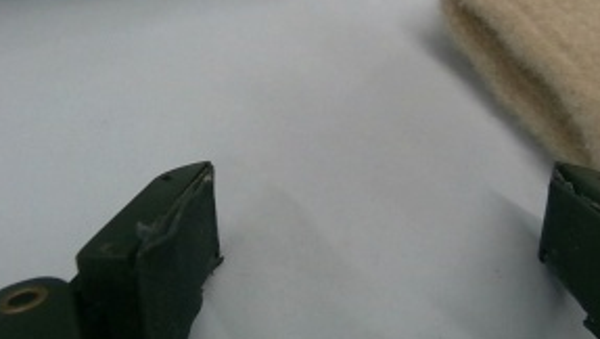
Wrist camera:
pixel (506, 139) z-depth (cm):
11.6
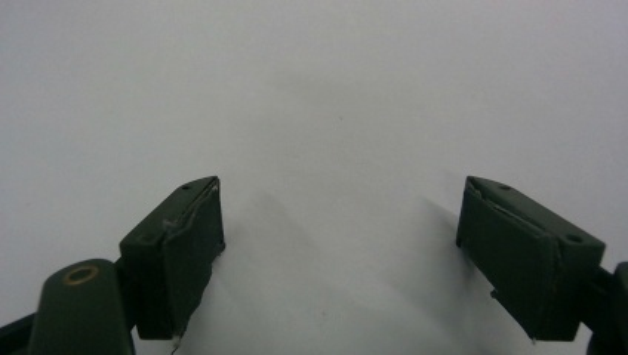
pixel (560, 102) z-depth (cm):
13.5
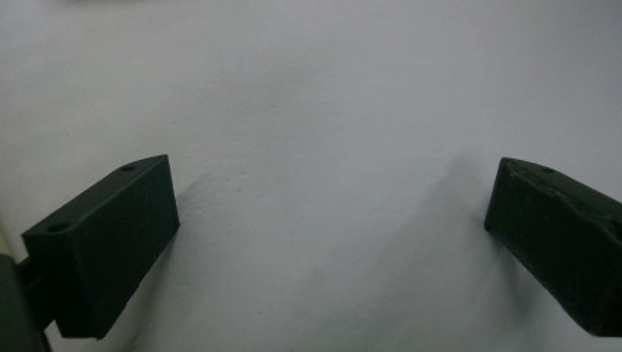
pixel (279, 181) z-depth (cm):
10.2
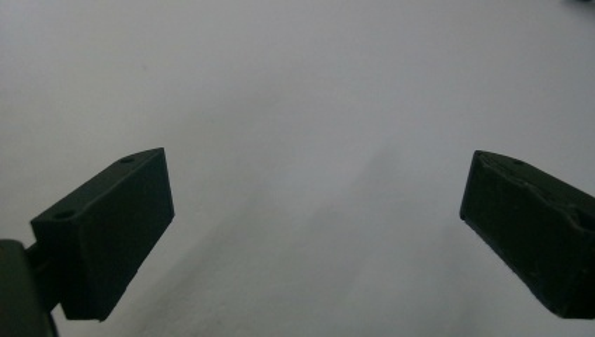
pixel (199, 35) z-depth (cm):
17.8
